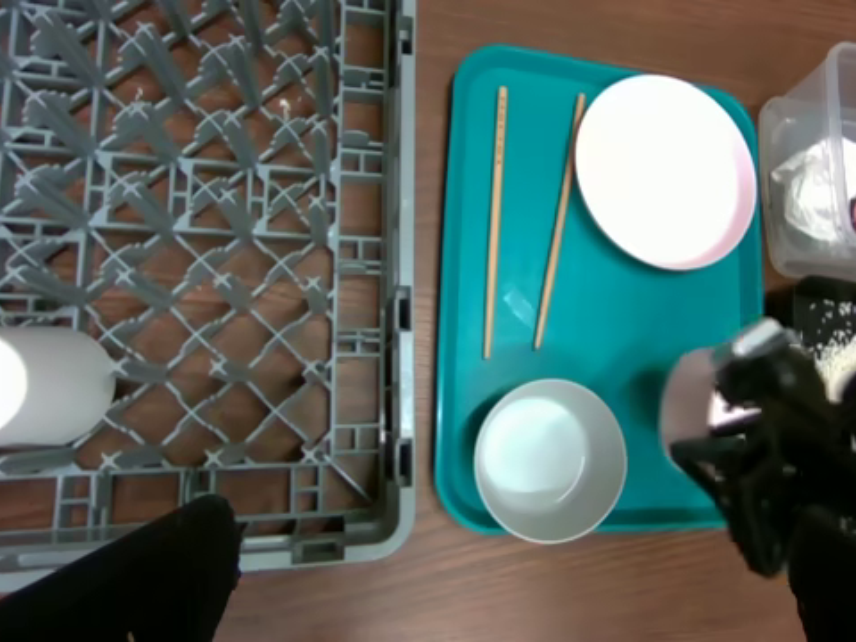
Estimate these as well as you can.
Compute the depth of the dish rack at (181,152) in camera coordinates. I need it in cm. 41.9 cm
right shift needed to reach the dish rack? No
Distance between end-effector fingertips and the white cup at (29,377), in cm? 32.5 cm
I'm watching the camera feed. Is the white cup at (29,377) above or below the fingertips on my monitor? Above
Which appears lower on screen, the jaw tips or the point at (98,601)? The point at (98,601)
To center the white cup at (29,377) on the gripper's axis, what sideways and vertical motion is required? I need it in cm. 25.4 cm left and 8.5 cm down
